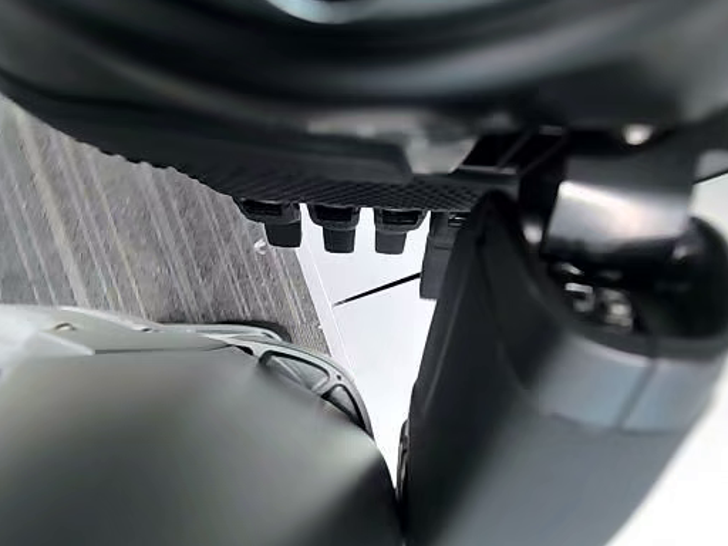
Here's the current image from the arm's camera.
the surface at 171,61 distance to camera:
51 mm
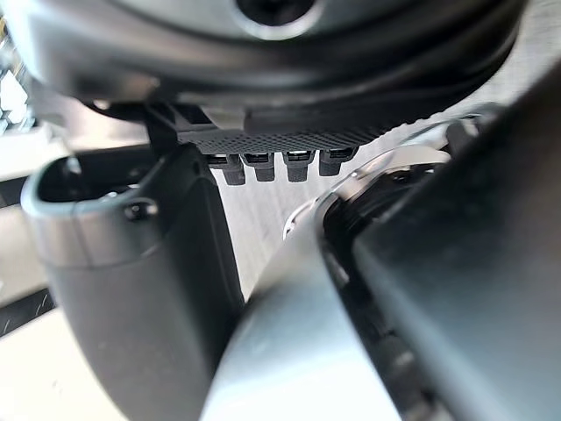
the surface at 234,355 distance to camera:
61 mm
